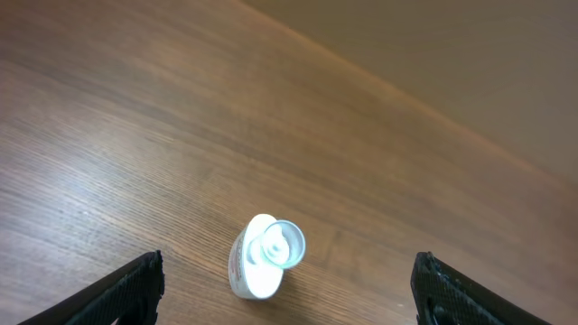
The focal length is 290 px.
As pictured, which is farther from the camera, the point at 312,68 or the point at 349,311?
the point at 312,68

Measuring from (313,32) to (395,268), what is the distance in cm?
36.6

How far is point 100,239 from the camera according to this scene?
27.1cm

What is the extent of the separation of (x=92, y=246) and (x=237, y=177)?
0.504 feet

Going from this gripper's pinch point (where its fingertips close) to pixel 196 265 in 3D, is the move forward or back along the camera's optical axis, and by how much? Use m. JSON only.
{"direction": "forward", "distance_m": 0.193}

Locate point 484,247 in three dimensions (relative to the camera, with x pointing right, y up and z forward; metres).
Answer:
(0.279, -0.122, 0.415)

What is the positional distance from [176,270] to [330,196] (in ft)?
0.64

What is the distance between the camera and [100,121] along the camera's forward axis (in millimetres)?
318

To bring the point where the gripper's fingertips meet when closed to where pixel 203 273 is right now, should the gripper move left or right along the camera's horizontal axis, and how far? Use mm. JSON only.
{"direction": "left", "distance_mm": 84}

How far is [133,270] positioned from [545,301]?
54.8 cm

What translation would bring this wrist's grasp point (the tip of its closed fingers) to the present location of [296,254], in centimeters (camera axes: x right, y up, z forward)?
(0.5, -2.5, 9.2)

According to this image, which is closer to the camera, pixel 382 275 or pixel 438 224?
pixel 382 275

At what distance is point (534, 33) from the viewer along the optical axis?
365 millimetres

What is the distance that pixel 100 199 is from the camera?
0.29 meters

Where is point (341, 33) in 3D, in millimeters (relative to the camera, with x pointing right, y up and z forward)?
(81, 200, 453)

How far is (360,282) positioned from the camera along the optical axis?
13.21 inches

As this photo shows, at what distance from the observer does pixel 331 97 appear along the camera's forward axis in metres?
0.44

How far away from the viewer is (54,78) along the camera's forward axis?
32.2 cm

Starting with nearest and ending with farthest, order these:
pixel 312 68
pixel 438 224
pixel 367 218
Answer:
1. pixel 367 218
2. pixel 438 224
3. pixel 312 68

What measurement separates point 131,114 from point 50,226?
5.42 inches

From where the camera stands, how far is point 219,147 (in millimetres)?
350

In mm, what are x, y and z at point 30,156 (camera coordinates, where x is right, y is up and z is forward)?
(-252, 6, 282)

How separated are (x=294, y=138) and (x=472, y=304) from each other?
33.5 centimetres

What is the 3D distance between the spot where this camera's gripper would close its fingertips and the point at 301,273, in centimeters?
24.0

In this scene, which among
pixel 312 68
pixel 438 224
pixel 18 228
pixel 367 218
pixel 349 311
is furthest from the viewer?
pixel 312 68

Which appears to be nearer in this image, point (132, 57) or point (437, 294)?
point (437, 294)

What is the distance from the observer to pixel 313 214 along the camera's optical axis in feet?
1.16
